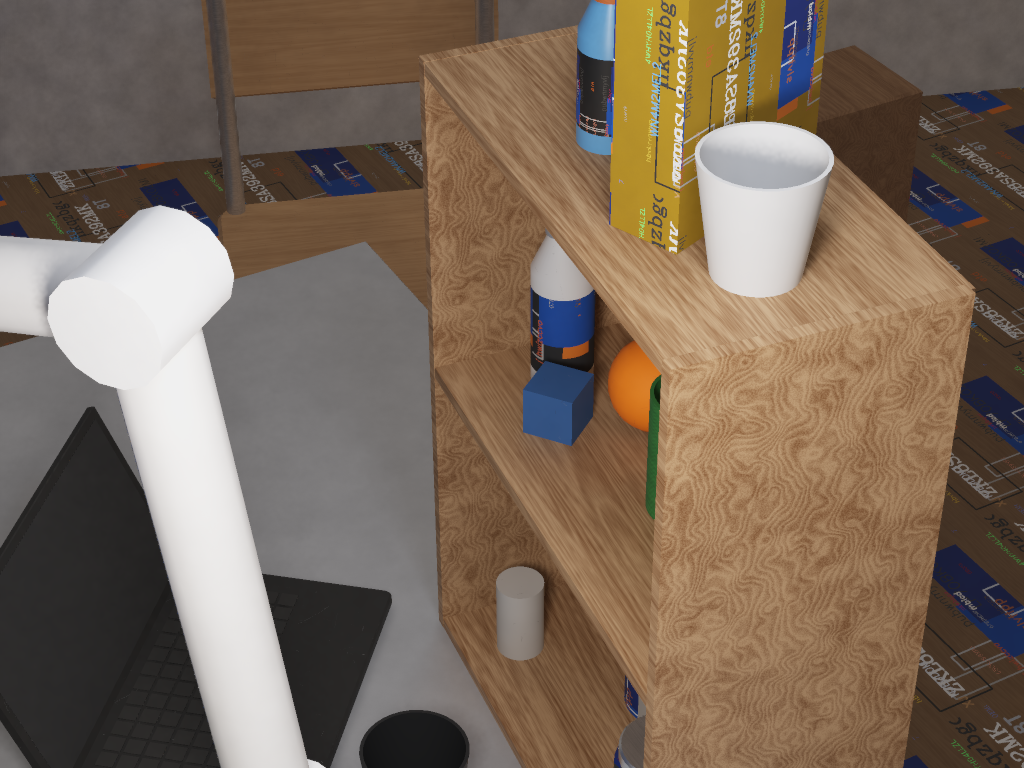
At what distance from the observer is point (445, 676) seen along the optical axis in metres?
1.899

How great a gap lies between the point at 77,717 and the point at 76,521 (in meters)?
0.175

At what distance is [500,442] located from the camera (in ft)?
5.540

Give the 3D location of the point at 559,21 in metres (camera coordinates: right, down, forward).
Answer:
(0.094, -0.715, 4.093)

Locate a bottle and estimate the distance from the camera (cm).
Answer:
(560, 311), 169.2 cm

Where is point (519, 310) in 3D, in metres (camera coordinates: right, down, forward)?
(0.006, -0.063, 1.773)

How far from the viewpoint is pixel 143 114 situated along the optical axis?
406.3 cm

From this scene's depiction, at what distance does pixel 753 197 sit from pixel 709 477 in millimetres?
187

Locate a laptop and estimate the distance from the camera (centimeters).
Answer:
(125, 636), 189.3 centimeters

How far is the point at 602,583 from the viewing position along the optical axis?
1550mm

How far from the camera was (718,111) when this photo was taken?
52.98 inches

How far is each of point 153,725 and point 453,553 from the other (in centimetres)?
30.9

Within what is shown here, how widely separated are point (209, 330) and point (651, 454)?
0.896 metres

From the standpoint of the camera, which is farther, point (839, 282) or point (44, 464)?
point (44, 464)

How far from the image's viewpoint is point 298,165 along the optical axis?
411.8 cm

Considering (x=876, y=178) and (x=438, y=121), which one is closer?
(x=438, y=121)

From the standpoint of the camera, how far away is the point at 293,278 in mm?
2431

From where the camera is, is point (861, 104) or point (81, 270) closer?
point (81, 270)

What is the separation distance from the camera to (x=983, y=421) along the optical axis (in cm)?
343.5
